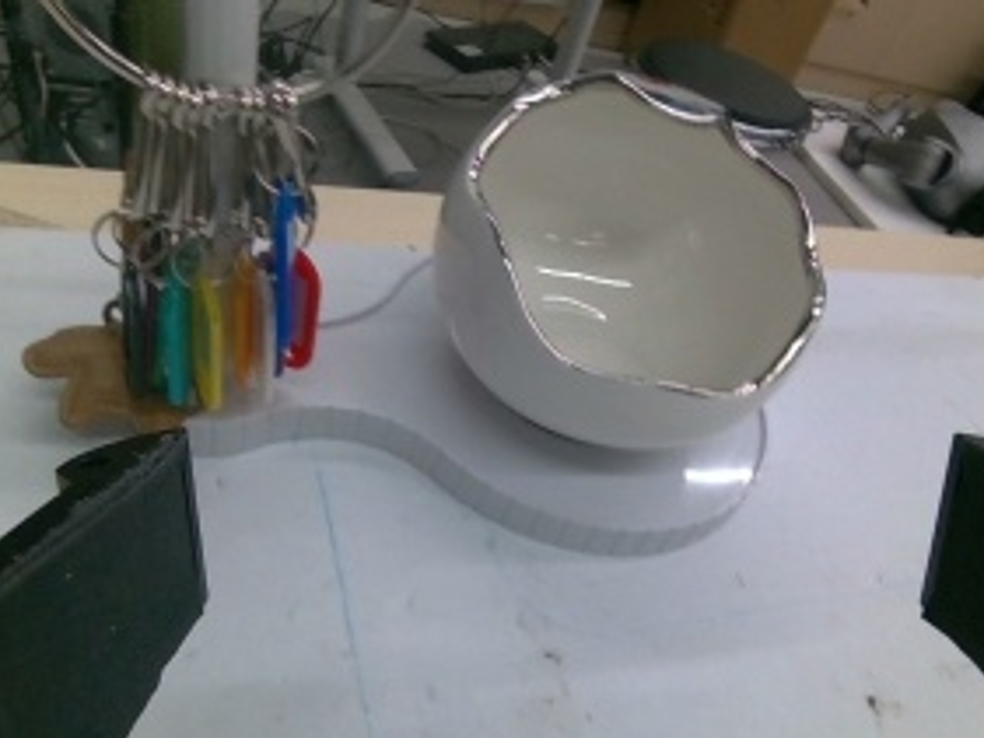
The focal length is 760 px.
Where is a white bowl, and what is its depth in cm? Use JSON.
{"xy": [632, 292], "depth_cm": 31.3}
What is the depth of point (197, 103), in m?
0.179
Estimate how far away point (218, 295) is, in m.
0.215
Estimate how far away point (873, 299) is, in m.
0.455
